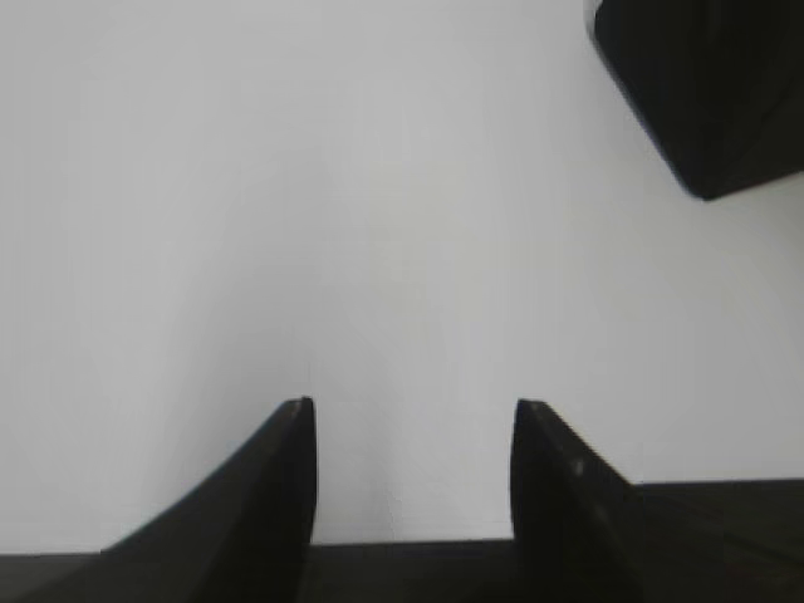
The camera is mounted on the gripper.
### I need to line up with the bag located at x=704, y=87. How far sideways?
It comes to 16.3 centimeters to the right.

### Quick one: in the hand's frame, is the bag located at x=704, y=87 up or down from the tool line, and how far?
Go 5.2 centimeters up.

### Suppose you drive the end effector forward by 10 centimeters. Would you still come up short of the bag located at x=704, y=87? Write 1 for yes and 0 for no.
1

